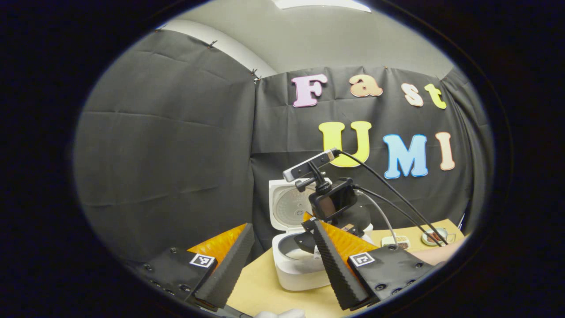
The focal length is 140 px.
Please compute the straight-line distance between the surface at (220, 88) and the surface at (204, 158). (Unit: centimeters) about 58.8 cm
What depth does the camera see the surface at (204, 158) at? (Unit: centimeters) about 74.6 cm
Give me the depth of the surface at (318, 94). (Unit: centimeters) about 100.2 cm
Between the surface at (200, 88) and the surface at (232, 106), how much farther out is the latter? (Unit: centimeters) about 27.5 cm
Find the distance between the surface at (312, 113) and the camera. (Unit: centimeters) about 101.6 cm
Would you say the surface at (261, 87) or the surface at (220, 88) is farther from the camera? the surface at (261, 87)
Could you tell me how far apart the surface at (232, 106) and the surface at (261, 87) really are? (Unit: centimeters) about 45.1 cm
